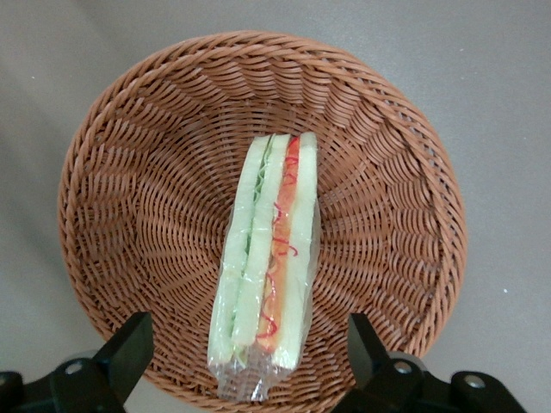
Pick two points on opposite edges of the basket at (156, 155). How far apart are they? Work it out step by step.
Physical span ~ 28.5 cm
Edge pixels: (58, 221), (464, 221)
Apparent span = 464 - 58 = 406 px
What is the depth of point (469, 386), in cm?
9.3
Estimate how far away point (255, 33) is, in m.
0.198
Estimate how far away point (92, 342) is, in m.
0.345
